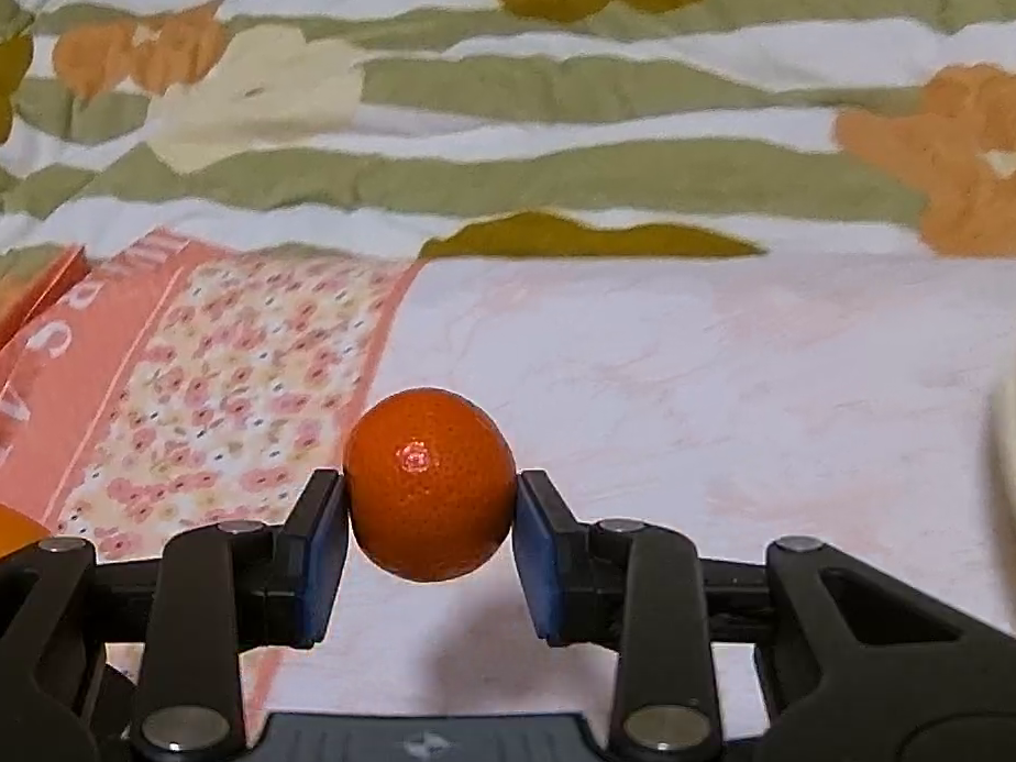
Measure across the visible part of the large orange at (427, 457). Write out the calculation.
True span ≈ 3.3 cm
Endpoints: (418, 388), (445, 580)
Span in pixels = √((445 - 418)² + (580 - 388)²) = 194 px
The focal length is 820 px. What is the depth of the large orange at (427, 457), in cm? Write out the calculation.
Depth = focal length · true span / span in pixels = 820 · 3.3 / 194 = 13.9 cm
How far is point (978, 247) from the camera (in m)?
0.49
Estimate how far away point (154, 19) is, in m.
1.00
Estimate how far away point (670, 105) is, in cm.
66.1
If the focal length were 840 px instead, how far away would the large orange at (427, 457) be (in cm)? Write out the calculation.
Depth = focal length · true span / span in pixels = 840 · 3.3 / 194 = 14.3 cm
